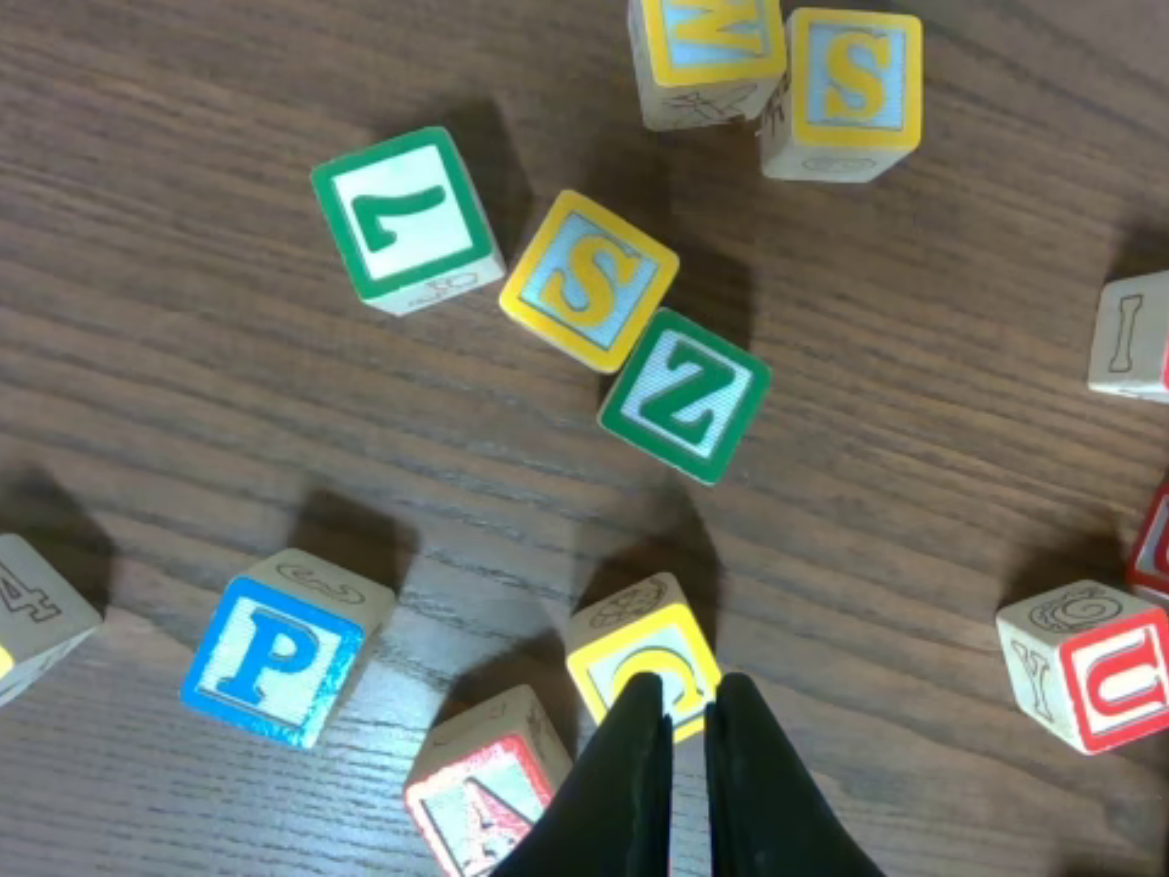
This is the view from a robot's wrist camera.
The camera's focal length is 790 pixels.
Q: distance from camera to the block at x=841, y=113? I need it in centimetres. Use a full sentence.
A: Along the camera's viewing axis, the block at x=841, y=113 is 17.5 centimetres out.
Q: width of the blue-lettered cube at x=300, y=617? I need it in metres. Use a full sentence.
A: To fit around the blue-lettered cube at x=300, y=617, the fingers should spread 0.030 metres.
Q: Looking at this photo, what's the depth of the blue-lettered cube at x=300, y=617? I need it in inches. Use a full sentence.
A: The blue-lettered cube at x=300, y=617 sits 6.5 inches from the camera.
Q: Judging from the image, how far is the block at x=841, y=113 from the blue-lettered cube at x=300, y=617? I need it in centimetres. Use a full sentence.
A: The real-world distance between the block at x=841, y=113 and the blue-lettered cube at x=300, y=617 is approximately 16.0 centimetres.
